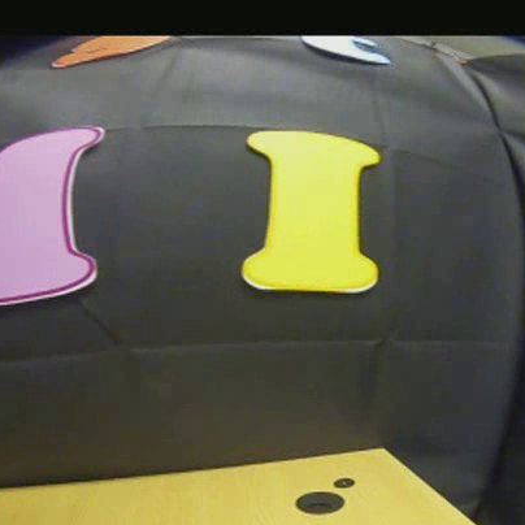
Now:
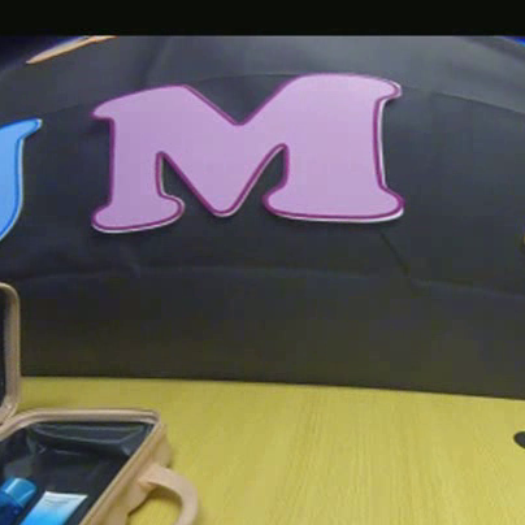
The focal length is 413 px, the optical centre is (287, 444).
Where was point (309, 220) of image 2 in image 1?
[6, 304]
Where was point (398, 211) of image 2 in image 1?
[91, 275]
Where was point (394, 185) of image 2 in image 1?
[84, 246]
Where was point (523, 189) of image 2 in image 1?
[234, 215]
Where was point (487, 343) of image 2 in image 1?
[236, 403]
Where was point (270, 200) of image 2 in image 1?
out of view
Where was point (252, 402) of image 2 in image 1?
[6, 512]
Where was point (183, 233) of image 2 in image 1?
out of view
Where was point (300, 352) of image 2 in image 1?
[37, 451]
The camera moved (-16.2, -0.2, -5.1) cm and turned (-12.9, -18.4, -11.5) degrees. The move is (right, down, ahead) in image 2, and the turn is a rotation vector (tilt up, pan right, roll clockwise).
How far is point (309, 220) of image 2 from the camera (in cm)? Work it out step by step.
Match in image 1: (6, 304)
Lens distortion: too large to triangulate
Estimated depth ≈ 41.6 cm
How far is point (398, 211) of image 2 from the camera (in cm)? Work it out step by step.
Match in image 1: (91, 275)
Lens distortion: too large to triangulate
Estimated depth ≈ 39.6 cm
